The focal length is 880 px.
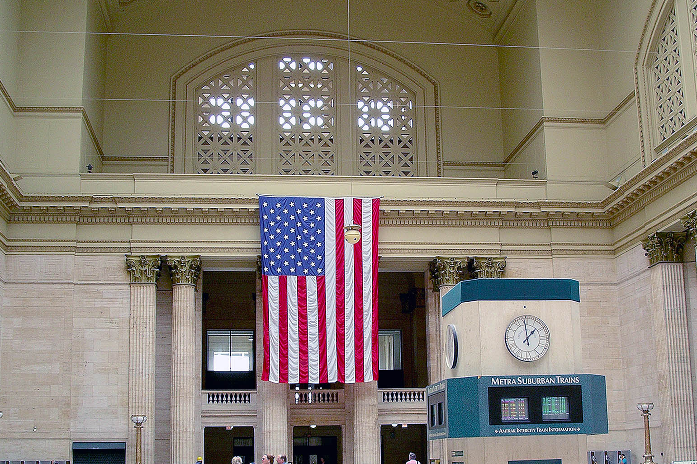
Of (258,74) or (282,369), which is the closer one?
(282,369)

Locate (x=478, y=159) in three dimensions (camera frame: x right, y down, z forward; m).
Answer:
(4.91, -2.74, 33.64)

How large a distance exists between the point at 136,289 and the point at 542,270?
1314 centimetres

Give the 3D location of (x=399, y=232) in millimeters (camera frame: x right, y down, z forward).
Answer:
(1650, 17, 28879)

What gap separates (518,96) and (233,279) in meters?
13.3

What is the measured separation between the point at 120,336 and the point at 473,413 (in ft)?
64.5

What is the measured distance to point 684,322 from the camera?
25.5 metres

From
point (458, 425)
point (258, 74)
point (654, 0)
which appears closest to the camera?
point (458, 425)

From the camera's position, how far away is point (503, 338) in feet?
33.4

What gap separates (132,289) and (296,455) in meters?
10.6

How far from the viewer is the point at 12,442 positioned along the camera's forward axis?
26093 millimetres

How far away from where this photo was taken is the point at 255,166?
32058mm

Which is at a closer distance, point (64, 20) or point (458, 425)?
point (458, 425)

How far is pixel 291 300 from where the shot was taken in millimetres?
27114

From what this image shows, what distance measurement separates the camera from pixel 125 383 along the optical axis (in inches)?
1067

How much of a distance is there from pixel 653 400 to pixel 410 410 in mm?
7631

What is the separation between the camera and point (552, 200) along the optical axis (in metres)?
28.9

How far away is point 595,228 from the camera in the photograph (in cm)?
2936

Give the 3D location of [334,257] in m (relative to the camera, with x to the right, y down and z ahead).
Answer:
(-0.45, 0.81, 27.67)

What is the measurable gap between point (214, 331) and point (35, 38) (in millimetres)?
13483

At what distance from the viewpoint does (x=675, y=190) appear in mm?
24943

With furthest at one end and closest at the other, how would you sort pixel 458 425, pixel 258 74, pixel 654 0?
pixel 258 74 → pixel 654 0 → pixel 458 425

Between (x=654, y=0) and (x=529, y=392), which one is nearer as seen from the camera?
(x=529, y=392)
